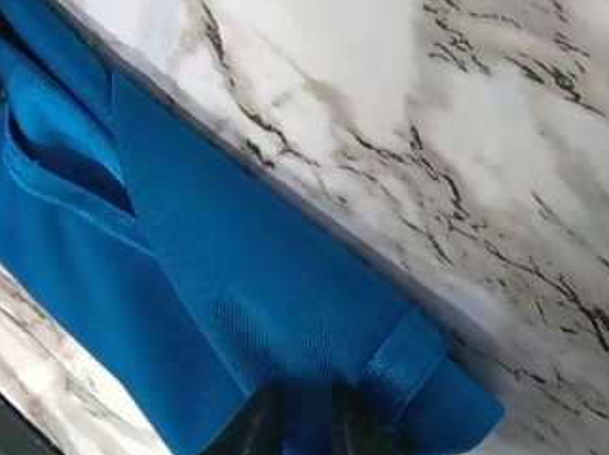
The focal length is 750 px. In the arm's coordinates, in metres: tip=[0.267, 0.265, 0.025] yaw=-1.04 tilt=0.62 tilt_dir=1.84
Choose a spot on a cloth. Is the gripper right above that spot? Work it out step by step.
Cloth: pixel (203, 291)
Going straight down, the gripper lands at: (340, 368)
Error right in the picture ≈ -0.017 m
Error up in the picture ≈ 0.026 m
Picture right, in the arm's axes = (cos(yaw), sin(yaw)) = (cos(-1.04), sin(-1.04)) = (0.506, -0.862)
Picture up, in the arm's axes = (-sin(yaw), cos(yaw)) = (0.862, 0.506)
Move = error right × picture right + error up × picture up = -0.017 × (0.506, -0.862) + 0.026 × (0.862, 0.506) = (0.014, 0.028) m
New position = tip + move = (0.267, 0.265) + (0.014, 0.028) = (0.281, 0.293) m
Distance to move = √(0.014² + 0.028²) = 0.031 m
Lined up (within 0.02 m)? 0.031 ≥ 0.02, so no
